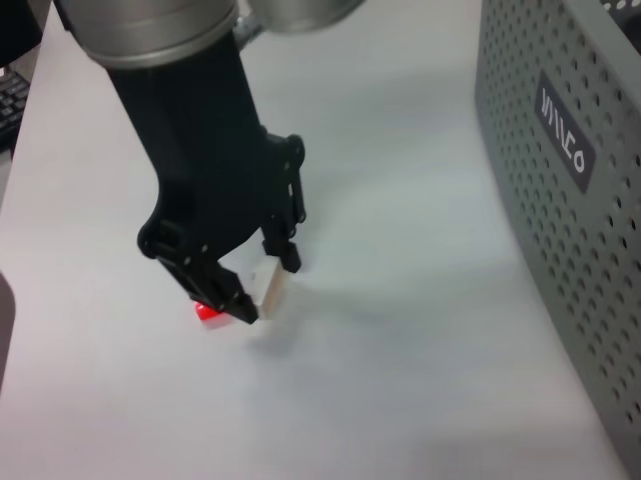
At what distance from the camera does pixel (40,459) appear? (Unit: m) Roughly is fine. 0.29 meters
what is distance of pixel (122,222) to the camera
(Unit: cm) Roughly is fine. 38 centimeters
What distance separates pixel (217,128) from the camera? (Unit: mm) 207 millimeters
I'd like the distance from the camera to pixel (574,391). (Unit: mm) 283 millimeters
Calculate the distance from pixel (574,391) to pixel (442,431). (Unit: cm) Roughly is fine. 6 centimeters
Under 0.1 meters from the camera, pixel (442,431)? no
